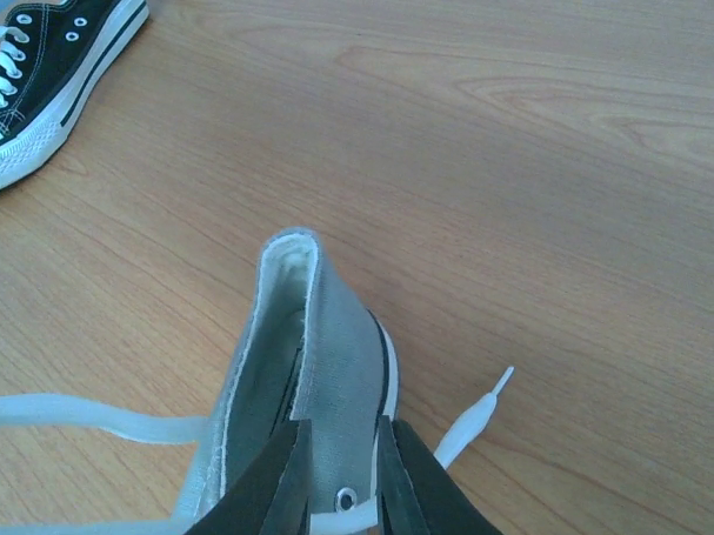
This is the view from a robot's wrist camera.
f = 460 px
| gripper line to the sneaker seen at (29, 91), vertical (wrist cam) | 5.3 cm up |
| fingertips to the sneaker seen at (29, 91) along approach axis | 27.7 cm |
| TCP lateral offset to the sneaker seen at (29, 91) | 22.6 cm left |
